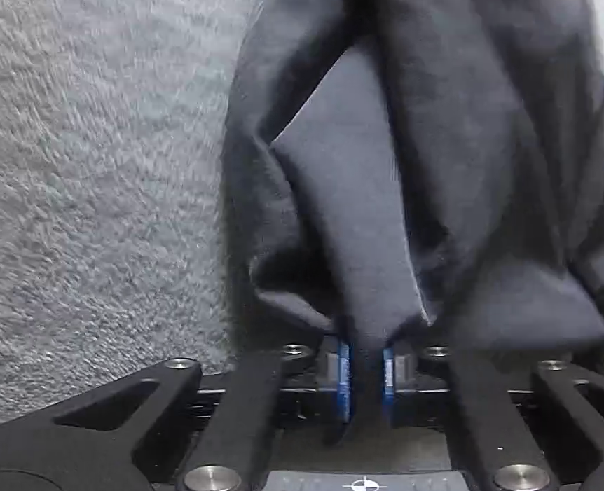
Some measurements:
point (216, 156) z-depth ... 6 inches
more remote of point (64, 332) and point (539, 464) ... Point (64, 332)
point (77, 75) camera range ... 5 inches
